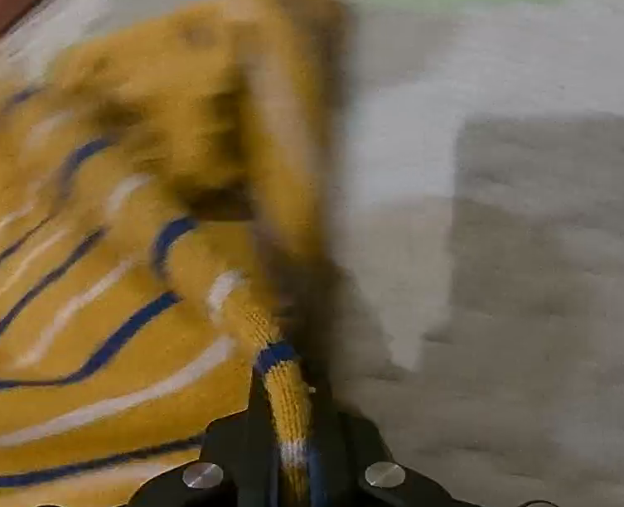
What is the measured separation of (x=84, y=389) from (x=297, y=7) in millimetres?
155

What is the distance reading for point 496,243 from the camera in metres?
0.134

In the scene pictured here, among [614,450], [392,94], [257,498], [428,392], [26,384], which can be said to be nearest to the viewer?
[257,498]

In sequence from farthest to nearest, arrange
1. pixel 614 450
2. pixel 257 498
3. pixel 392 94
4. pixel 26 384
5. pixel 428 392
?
pixel 392 94
pixel 26 384
pixel 428 392
pixel 614 450
pixel 257 498

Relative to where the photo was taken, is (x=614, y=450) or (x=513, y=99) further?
(x=513, y=99)

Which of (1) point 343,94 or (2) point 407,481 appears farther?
(1) point 343,94

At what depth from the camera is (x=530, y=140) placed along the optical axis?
0.142 metres

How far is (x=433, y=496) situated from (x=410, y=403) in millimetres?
54

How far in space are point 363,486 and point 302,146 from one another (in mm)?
109

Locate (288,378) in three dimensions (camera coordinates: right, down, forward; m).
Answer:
(-0.004, 0.025, 0.098)

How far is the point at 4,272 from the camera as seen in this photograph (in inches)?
7.23

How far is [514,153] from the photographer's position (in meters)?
0.143

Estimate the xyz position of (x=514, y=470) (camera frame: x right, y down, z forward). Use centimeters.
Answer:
(4.8, 5.1, 10.6)

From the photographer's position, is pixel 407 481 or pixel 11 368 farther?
pixel 11 368

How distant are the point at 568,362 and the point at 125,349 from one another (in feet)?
0.390

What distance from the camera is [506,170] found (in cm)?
14.2

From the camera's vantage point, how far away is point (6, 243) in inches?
7.61

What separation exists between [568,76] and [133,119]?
0.158m

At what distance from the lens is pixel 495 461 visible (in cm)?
10.9

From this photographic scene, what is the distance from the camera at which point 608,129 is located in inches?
5.16

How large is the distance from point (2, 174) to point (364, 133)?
17.8cm

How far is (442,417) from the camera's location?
0.120 meters

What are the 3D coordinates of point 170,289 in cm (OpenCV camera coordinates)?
(-3.9, 1.0, 13.8)
